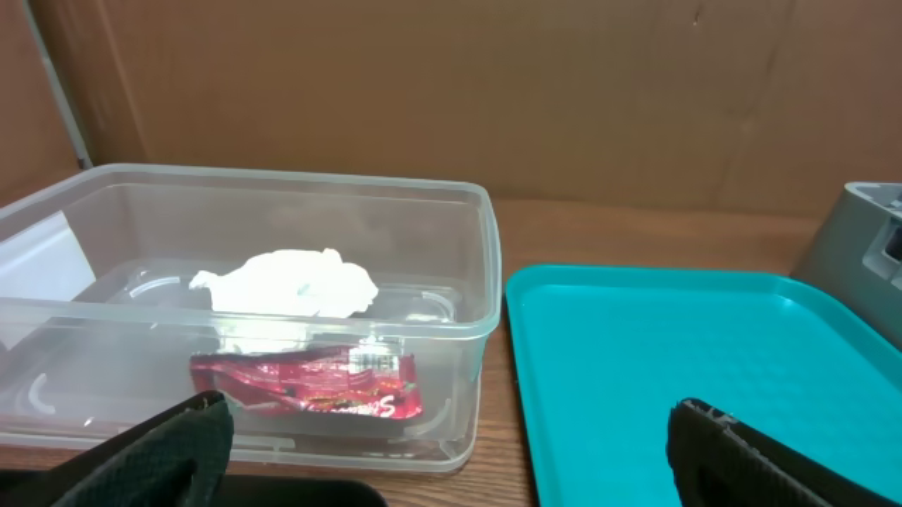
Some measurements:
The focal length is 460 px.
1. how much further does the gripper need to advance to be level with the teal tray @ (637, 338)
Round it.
24 centimetres.
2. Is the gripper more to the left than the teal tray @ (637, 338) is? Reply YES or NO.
YES.
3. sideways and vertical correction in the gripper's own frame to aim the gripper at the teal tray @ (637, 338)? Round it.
15 centimetres right, 15 centimetres down.
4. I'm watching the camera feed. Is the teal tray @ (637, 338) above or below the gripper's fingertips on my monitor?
Above.
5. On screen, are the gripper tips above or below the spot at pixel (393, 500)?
Above.
